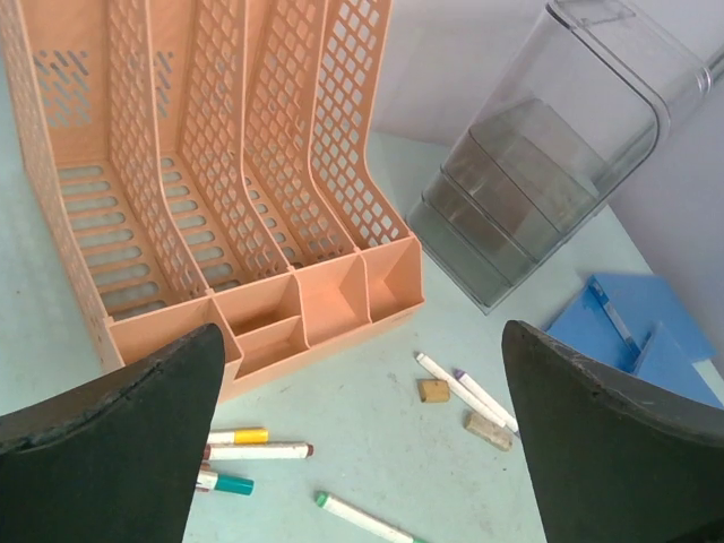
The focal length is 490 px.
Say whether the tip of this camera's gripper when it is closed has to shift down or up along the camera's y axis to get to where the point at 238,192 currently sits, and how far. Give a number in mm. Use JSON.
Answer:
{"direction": "up", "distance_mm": 97}

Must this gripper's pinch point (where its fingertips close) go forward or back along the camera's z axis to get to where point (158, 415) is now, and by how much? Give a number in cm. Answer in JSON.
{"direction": "back", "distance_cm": 4.6}

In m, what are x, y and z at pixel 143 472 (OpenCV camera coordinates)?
(-0.043, 0.040, 0.096)

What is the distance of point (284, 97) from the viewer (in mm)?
528

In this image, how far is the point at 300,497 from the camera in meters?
0.42

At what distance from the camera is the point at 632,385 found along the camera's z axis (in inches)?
3.62

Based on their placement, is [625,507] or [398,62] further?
[398,62]

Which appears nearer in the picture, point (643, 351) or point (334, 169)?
point (334, 169)

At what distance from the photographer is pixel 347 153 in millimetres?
541

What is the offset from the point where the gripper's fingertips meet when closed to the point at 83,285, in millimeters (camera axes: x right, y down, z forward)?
(-228, -7, 248)

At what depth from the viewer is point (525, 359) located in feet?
0.41

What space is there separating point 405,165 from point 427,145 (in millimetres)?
85

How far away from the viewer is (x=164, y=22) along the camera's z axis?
0.45 meters

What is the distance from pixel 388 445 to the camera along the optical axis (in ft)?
1.59

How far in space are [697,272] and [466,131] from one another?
58.8 cm

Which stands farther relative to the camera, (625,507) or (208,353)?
(208,353)

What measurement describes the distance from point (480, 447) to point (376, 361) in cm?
14.5

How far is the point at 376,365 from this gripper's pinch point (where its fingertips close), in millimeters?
393

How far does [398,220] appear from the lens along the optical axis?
55.1cm

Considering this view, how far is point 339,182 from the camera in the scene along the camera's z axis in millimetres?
612

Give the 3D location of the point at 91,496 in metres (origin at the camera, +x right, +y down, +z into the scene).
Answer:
(-0.044, 0.036, 0.078)

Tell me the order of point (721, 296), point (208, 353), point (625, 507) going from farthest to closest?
1. point (721, 296)
2. point (208, 353)
3. point (625, 507)

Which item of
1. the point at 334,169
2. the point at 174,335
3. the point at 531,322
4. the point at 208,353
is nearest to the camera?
the point at 208,353

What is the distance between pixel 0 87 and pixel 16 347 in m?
0.34

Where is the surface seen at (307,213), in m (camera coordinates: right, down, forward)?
(-0.062, -0.066, 0.552)

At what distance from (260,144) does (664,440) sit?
0.58 m

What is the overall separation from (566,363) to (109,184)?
1.779ft
